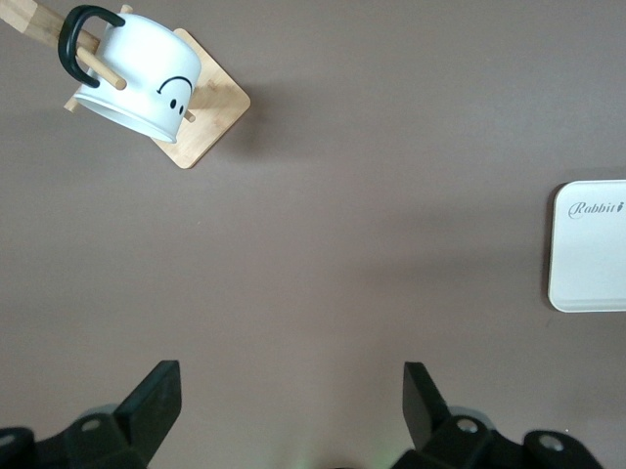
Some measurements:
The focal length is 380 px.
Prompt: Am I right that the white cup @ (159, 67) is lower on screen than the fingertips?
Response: No.

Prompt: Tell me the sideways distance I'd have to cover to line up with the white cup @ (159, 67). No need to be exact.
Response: 13 cm left.

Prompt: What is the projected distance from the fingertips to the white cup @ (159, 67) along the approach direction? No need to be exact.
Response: About 19 cm.

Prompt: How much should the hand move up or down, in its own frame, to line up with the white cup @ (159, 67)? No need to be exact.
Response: Target offset 20 cm up.

